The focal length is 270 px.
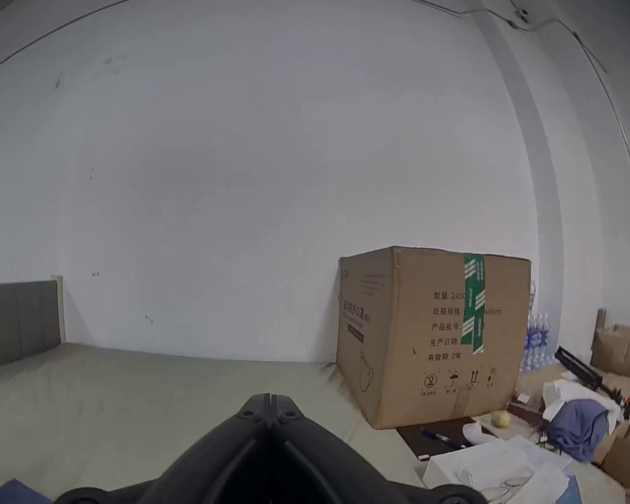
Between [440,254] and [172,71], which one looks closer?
[440,254]

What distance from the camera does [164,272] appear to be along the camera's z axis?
1140 mm

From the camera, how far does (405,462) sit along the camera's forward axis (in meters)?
0.47

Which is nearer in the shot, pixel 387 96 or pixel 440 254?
pixel 440 254

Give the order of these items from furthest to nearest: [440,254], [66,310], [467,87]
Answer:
[467,87] > [66,310] > [440,254]

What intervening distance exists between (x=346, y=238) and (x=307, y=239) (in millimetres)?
185

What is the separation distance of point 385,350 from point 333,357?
0.62m

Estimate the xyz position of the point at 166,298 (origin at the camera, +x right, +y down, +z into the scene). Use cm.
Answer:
(-70.0, 21.1, 113.0)

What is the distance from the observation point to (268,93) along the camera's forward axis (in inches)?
50.70

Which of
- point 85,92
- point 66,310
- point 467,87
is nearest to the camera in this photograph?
point 66,310

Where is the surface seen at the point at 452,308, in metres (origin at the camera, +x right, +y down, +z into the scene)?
(0.378, 0.142, 0.671)

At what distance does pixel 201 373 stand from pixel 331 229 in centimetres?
85.7

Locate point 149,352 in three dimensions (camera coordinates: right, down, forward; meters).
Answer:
(-0.798, 0.483, 1.072)

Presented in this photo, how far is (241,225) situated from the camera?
1.21 metres

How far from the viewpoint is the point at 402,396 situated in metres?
0.64

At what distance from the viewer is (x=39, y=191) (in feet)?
3.38

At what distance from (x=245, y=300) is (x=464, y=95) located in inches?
74.41

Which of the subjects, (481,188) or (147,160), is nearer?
(147,160)

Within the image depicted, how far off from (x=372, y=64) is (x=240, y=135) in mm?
933

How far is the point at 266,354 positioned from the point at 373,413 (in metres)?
0.66

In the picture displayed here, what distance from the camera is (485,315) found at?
0.69 meters

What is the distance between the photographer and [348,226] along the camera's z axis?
50.59 inches

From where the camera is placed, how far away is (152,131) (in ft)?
3.88
